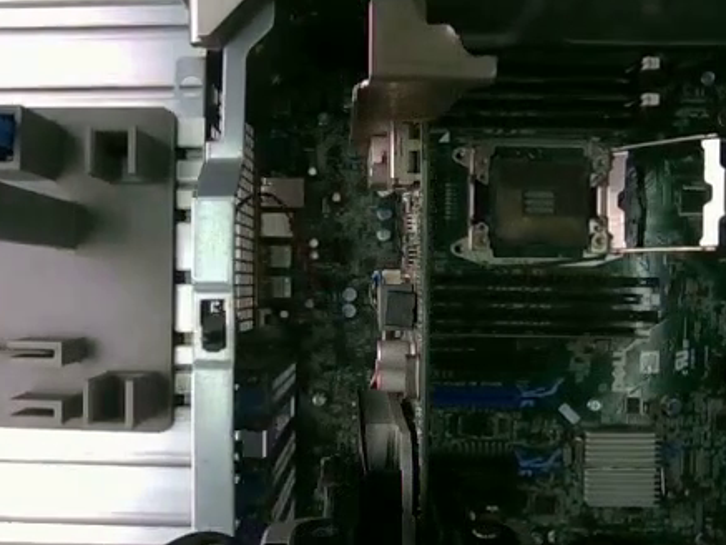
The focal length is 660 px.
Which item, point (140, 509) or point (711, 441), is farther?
point (140, 509)

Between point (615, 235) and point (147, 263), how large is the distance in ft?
0.945

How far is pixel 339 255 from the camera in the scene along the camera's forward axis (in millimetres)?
398

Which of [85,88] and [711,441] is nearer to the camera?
[711,441]

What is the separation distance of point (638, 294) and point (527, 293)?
0.215 ft

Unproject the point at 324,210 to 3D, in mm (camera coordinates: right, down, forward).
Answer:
(-23, -38, 398)

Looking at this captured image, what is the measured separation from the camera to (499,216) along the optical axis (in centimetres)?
39.4

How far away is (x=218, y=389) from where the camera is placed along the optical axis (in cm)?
25.0

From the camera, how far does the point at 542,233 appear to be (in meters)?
0.393

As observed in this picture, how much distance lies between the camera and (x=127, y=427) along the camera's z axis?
37.9 centimetres

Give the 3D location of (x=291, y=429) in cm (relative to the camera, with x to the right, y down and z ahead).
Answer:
(-4.1, 9.0, 37.1)

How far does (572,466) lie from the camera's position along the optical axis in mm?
392

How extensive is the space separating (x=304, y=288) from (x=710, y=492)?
0.273 m

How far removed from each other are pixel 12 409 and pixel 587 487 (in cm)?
36.5

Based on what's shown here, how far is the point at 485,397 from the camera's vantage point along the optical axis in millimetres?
394

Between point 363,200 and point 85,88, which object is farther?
point 85,88

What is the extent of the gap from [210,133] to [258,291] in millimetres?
120

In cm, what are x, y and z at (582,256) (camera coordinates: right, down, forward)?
(13.1, -0.9, 39.2)

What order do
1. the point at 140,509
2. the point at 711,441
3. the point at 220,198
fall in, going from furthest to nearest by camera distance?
the point at 140,509 → the point at 711,441 → the point at 220,198

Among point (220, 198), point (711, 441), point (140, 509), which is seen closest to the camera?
point (220, 198)

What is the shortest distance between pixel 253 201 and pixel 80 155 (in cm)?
15.0

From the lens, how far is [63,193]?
42.0cm

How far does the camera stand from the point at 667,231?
1.285 feet
